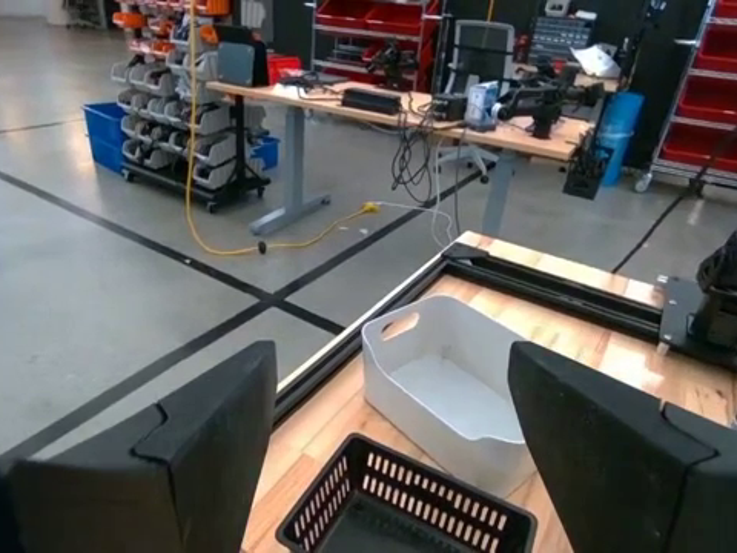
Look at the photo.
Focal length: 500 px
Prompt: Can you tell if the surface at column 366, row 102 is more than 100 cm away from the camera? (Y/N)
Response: Y.

